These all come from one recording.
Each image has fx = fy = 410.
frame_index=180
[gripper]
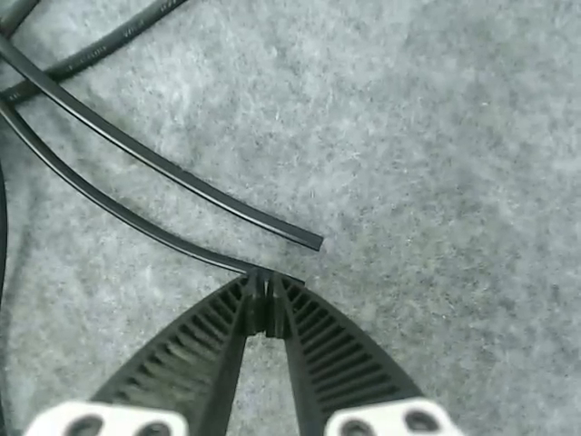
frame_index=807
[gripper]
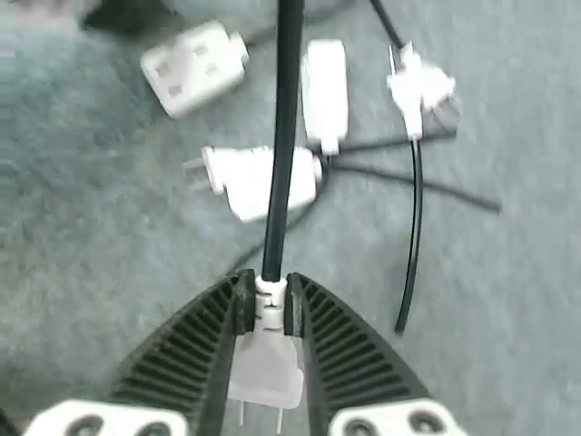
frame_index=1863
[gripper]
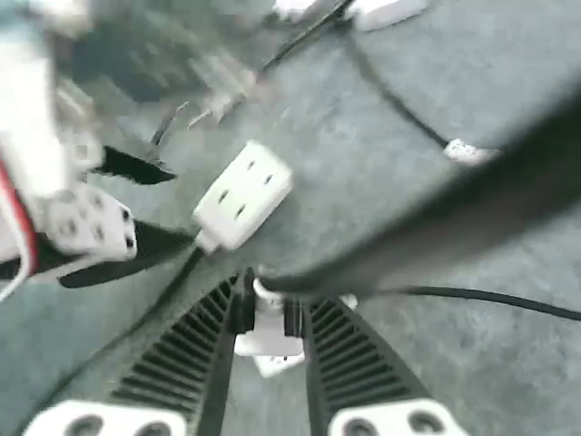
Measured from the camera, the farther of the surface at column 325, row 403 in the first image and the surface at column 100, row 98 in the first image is the surface at column 100, row 98 in the first image.
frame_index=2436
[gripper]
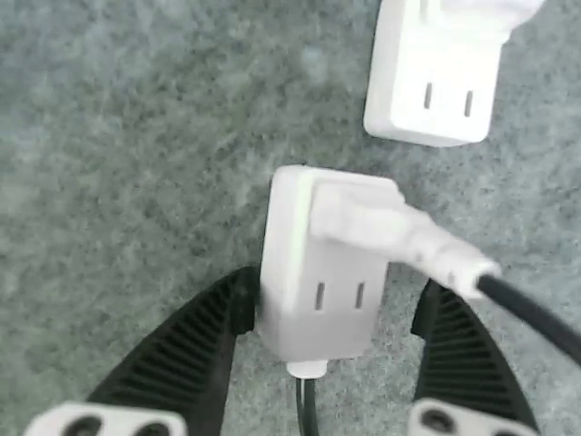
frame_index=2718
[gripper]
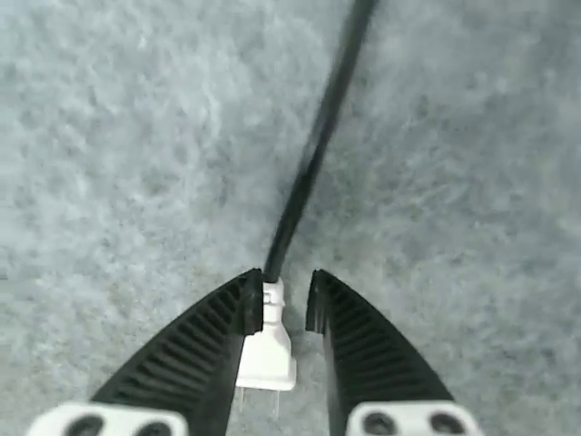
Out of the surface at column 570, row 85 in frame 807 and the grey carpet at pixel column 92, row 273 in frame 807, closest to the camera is the grey carpet at pixel column 92, row 273 in frame 807.
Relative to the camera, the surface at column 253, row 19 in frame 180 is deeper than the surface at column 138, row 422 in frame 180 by 8.3 cm.
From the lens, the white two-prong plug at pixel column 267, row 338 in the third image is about 12.6 cm away.
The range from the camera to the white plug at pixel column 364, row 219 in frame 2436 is 9.9 cm.
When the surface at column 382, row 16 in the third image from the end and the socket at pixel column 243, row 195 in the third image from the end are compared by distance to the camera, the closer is the socket at pixel column 243, row 195 in the third image from the end.
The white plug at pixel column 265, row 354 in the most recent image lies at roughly 13.5 cm from the camera.
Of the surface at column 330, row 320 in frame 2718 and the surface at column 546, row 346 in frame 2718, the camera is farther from the surface at column 546, row 346 in frame 2718.
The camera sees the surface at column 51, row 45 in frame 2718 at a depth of 11.3 cm.
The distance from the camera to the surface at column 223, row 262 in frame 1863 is 22.8 cm.
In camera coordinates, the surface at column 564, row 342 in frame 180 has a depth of 15.6 cm.
